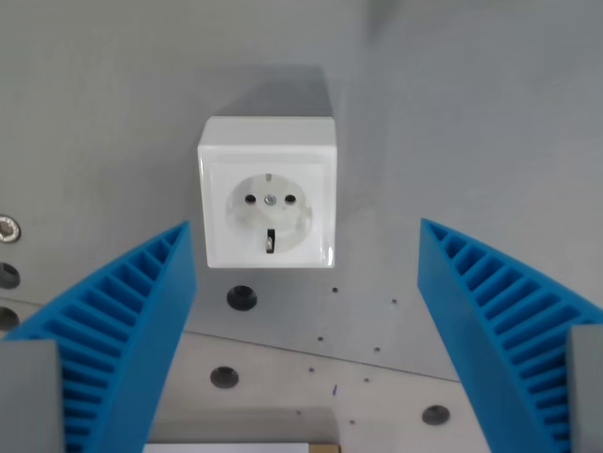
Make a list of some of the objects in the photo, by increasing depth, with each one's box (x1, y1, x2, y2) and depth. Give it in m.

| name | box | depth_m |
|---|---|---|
| white power socket | [198, 117, 337, 268] | 0.264 |
| metal screw | [0, 215, 21, 243] | 0.314 |

